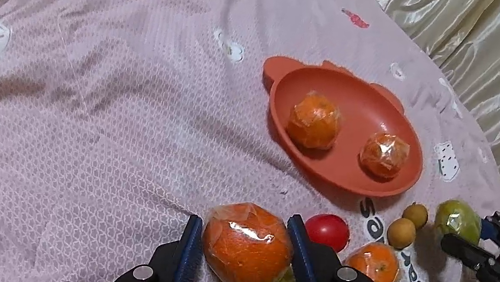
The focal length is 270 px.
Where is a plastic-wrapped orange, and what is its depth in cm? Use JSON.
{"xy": [247, 245], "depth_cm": 10.0}
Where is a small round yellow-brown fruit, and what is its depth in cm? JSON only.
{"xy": [400, 231], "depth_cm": 18.6}
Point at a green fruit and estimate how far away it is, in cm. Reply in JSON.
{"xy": [456, 218], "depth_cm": 15.9}
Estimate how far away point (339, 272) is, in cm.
7.6
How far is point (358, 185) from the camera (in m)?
0.201
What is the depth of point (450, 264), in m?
0.202
